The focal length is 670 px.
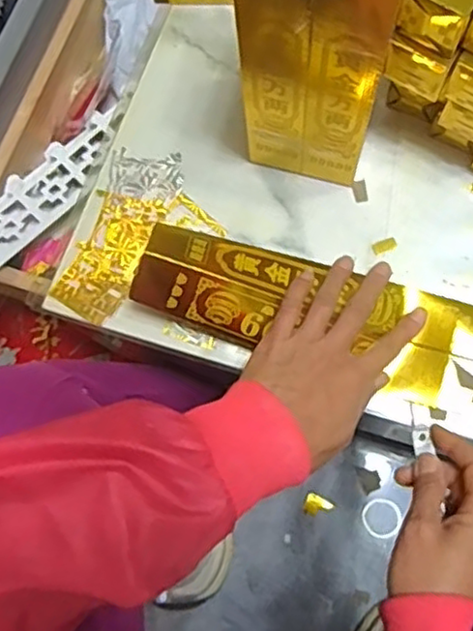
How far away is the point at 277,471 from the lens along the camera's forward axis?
39.7cm

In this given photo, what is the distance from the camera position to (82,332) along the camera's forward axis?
83.1 centimetres

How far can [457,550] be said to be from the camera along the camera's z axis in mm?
405

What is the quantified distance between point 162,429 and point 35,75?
1.523ft

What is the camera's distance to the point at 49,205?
634 millimetres

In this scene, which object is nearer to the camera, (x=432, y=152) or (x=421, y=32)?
(x=421, y=32)

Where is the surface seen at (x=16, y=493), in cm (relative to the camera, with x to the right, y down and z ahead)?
(-10.4, 8.4, 34.6)

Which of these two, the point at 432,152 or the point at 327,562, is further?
the point at 327,562

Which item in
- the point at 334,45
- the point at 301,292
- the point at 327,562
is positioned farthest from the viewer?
the point at 327,562

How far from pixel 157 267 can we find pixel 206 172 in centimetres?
11.5

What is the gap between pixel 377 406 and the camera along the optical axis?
48.2 cm

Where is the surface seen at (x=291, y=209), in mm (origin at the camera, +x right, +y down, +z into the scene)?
(45, -85, 525)

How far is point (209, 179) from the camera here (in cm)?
53.5

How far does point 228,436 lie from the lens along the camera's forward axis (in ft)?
1.273

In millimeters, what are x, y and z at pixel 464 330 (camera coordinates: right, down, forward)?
(170, 11, 481)

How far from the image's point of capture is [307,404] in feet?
1.386

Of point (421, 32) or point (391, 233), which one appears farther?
point (391, 233)

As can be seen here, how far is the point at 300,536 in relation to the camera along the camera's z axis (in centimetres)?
83.3

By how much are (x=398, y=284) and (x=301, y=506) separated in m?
0.433

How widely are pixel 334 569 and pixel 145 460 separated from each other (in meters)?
0.532

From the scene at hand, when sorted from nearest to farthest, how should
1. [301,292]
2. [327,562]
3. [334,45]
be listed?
[334,45]
[301,292]
[327,562]

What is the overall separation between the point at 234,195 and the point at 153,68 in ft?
0.447

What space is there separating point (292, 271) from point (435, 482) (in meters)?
0.175
